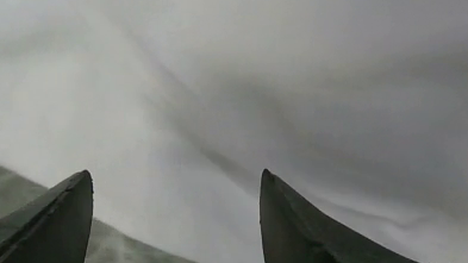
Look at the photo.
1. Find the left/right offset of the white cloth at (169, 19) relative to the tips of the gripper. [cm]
0.3 centimetres left
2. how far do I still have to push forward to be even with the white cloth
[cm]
approximately 5.7 centimetres
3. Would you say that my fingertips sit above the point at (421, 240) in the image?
yes
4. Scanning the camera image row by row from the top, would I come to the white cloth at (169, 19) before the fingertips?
yes
